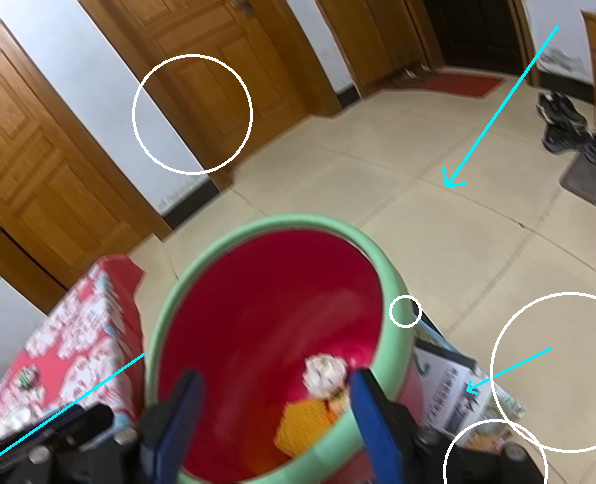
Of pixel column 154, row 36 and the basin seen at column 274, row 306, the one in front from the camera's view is the basin seen at column 274, row 306.
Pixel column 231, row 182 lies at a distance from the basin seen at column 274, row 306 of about 1.59 metres.
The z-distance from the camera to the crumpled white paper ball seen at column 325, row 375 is 0.39 metres.
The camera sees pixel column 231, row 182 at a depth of 1.85 metres.
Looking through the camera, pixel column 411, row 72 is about 1.93 metres away.
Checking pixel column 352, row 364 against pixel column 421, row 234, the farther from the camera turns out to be pixel column 421, row 234.
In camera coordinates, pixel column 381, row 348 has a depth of 0.16 metres.
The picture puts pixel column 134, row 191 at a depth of 1.56 metres.
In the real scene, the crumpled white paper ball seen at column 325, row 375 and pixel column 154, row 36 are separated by 1.96 metres, point to point.
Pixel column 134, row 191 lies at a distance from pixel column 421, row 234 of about 1.44 metres.
